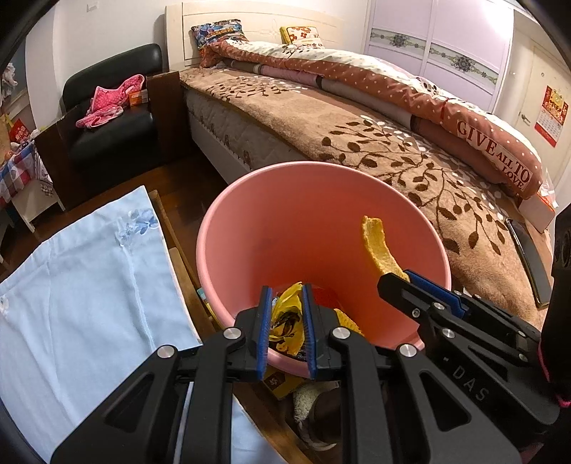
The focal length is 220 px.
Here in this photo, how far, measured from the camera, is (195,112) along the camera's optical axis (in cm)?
87.3

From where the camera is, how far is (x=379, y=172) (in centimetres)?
29.1

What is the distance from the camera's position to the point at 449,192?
0.854ft

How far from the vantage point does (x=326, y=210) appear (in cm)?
26.7

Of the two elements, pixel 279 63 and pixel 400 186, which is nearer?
pixel 400 186

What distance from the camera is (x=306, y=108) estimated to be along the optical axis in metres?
0.43

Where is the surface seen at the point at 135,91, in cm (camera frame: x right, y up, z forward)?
(-93.5, 89.4, 89.5)

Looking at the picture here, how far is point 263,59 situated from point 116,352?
3.359 ft

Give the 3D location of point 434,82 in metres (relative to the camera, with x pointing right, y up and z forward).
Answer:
(1.574, 1.629, 1.496)

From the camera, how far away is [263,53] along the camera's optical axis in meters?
0.70

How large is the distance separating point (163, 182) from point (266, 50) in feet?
2.70

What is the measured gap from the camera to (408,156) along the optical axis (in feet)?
1.01

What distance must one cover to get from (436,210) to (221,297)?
0.895 ft

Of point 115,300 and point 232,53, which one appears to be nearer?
point 115,300

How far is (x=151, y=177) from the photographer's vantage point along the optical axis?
1032 millimetres

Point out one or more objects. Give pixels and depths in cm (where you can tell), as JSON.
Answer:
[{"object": "peel", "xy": [378, 246], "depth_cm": 14.7}, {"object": "crumpled yellow wrapper", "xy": [286, 318], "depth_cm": 12.1}, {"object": "black armchair", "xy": [114, 118], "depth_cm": 79.6}, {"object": "pink bin", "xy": [250, 221], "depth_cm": 23.2}, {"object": "pale blue cloth", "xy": [82, 286]}, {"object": "brown leaf-pattern blanket", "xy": [357, 125], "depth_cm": 37.7}]

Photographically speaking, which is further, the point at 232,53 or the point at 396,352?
the point at 232,53

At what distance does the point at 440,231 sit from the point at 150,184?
4.031 feet
